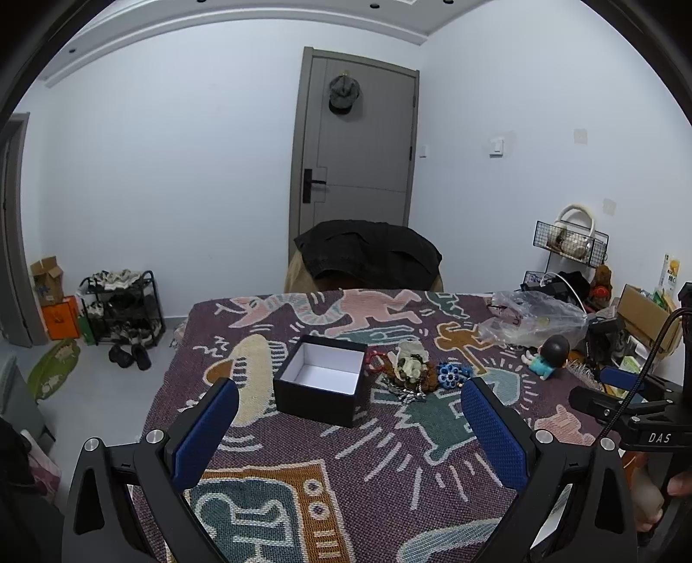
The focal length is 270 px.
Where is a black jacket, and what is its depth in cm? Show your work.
Location: (368, 256)
Opposite edges: (297, 247), (440, 261)
Size in the image = sqrt((440 - 297)^2 + (261 - 247)^2) = 144 px
Actual size ≈ 48.2 cm
Distance = focal length * actual size / size in the image = 270 * 48.2 / 144 = 90.4 cm
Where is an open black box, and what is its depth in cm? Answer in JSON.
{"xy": [320, 379], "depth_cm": 40.0}
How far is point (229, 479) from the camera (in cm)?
21.6
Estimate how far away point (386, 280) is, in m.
0.836
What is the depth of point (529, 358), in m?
0.458
